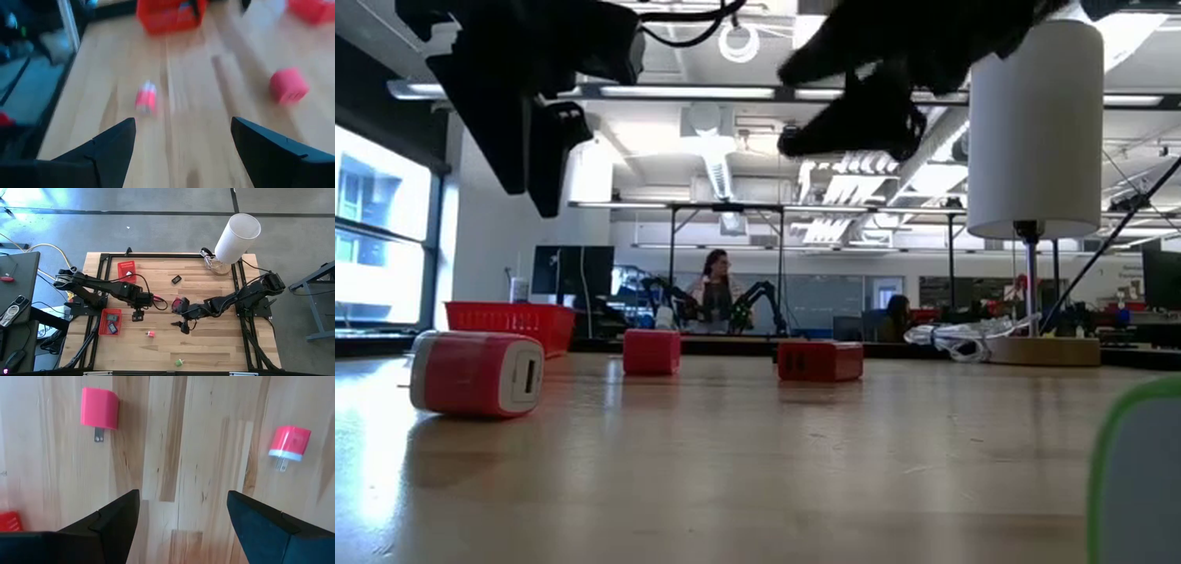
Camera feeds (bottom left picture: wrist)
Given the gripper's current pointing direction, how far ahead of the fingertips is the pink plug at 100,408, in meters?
0.088 meters more.

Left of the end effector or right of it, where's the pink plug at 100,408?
Left, no doubt.

